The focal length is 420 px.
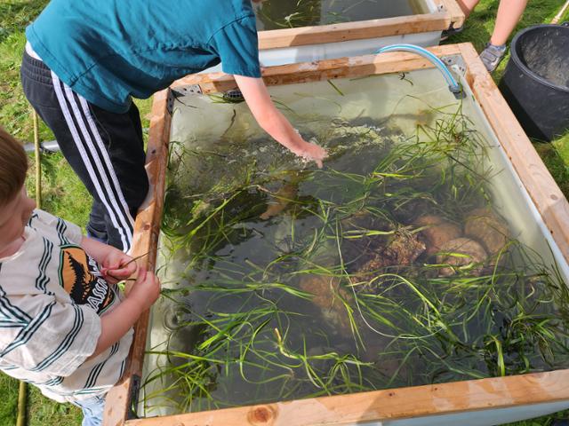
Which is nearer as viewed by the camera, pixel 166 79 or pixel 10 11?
pixel 166 79

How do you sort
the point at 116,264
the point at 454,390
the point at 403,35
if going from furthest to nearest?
1. the point at 403,35
2. the point at 116,264
3. the point at 454,390

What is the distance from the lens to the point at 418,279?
6.70 ft

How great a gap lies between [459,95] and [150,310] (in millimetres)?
2193

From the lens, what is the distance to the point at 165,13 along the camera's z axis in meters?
1.58

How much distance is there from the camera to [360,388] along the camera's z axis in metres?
1.74

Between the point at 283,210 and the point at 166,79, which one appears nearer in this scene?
the point at 166,79

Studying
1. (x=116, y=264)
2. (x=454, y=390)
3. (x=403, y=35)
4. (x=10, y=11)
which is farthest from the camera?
(x=10, y=11)

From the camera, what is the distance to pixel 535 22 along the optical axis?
3885 mm

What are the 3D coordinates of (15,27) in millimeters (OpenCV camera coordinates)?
(-2886, -1989, 4508)

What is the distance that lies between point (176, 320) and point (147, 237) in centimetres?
42

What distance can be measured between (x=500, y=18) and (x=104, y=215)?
128 inches

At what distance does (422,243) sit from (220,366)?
1.16 metres

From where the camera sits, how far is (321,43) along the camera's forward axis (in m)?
2.97

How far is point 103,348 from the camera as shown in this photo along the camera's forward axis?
1.37m

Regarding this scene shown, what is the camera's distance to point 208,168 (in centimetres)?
255

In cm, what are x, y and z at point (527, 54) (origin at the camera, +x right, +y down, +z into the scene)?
(175, -114, 302)

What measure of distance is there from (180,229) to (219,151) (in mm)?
588

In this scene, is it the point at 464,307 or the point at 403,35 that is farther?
the point at 403,35

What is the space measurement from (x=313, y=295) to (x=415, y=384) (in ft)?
1.92

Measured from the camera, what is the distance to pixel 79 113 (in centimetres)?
177

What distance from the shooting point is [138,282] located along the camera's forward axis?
168 centimetres

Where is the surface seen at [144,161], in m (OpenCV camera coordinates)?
(-0.74, -0.27, 2.21)
